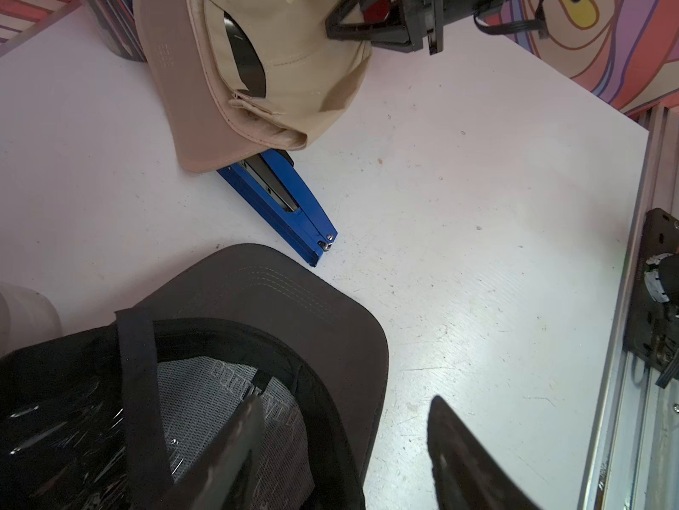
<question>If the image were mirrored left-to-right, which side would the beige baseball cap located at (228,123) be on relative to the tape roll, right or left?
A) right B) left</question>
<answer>B</answer>
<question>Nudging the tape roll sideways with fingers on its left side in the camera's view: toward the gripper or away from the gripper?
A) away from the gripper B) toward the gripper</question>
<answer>B</answer>
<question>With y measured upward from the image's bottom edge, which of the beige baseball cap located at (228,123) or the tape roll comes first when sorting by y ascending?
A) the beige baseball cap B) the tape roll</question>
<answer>B</answer>
